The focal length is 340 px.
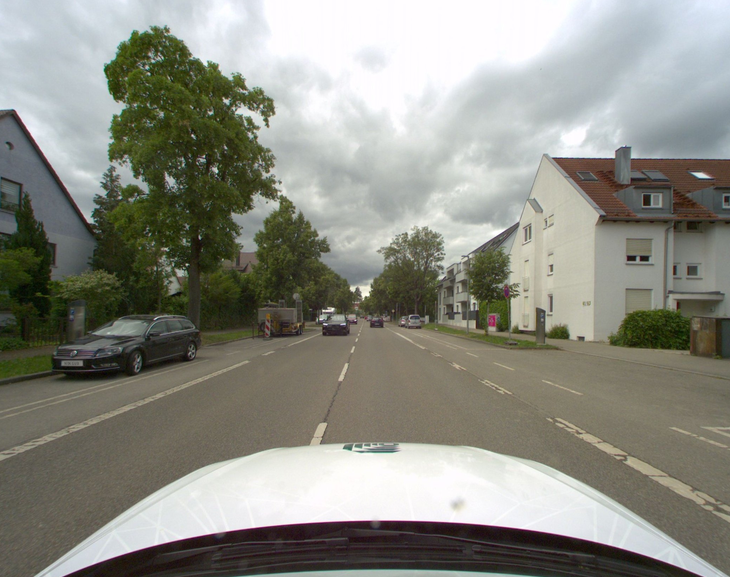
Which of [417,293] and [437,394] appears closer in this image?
[437,394]

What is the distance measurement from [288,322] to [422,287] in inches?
1303

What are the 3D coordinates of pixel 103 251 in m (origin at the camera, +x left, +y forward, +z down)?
(17.79, 23.60, -2.43)

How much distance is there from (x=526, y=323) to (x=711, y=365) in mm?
15516

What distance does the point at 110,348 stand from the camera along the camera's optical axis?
8.16 metres

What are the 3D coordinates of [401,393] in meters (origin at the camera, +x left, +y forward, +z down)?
(-0.71, 6.59, 2.04)

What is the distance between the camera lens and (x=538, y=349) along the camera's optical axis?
1548 centimetres

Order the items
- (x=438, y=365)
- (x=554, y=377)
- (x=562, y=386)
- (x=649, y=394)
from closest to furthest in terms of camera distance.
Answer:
(x=649, y=394) → (x=562, y=386) → (x=554, y=377) → (x=438, y=365)

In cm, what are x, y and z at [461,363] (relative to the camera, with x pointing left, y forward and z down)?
(-315, 1096, 242)

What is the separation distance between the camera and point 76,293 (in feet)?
53.7

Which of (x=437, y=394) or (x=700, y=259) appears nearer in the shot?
(x=437, y=394)

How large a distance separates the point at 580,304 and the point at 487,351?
8.87 m

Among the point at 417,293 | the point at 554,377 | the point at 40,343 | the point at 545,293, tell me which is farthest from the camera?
the point at 417,293

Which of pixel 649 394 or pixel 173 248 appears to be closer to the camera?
pixel 649 394

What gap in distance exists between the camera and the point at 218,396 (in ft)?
20.8

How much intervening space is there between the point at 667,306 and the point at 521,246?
1042 centimetres

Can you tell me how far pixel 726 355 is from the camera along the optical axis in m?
11.1

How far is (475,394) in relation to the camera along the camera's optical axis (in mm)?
6628

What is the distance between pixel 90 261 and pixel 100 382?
21.3m

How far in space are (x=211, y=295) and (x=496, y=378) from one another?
23030 millimetres

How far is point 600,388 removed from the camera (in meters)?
7.13

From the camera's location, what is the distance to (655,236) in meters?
18.6

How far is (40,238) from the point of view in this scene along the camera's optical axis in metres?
17.3
